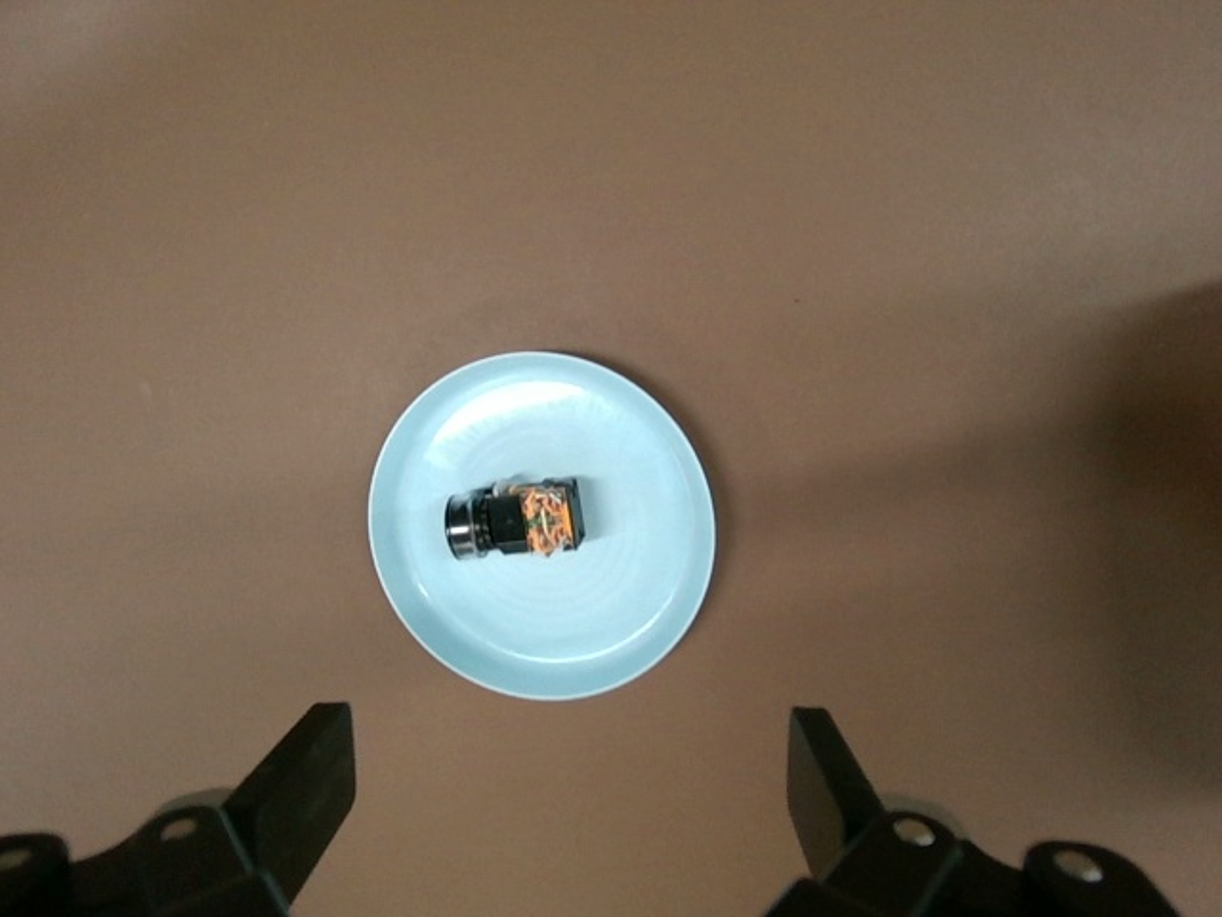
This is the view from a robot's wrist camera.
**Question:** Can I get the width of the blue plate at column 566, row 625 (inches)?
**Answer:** Somewhere near 7.2 inches.

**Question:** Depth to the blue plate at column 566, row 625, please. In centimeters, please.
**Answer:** The camera is 40.7 centimeters from the blue plate at column 566, row 625.

